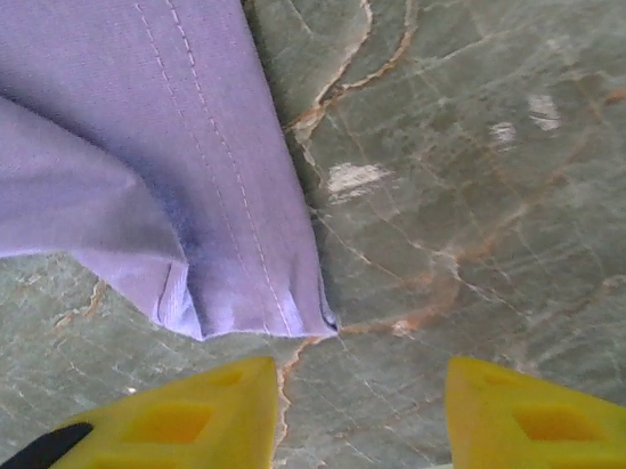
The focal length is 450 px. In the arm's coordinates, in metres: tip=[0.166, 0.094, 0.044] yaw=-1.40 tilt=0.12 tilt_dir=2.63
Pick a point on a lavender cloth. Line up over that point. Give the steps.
Lavender cloth: at (141, 162)
Where the gripper would land: (370, 276)
Gap right in the image ≈ -0.055 m
Gap up in the image ≈ 0.034 m
Image right, in the arm's axes = (cos(yaw), sin(yaw)) = (cos(-1.40), sin(-1.40)) = (0.170, -0.985)
Image up, in the arm's axes = (-sin(yaw), cos(yaw)) = (0.985, 0.170)
Move = gap right · image right + gap up · image up = -0.055 · (0.170, -0.985) + 0.034 · (0.985, 0.170) = (0.024, 0.060) m
New position = tip + move = (0.166, 0.094) + (0.024, 0.060) = (0.190, 0.154) m
Distance to move = √(0.024² + 0.060²) = 0.065 m
Lined up before moving (within 0.02 m)? 0.065 ≥ 0.02, so no
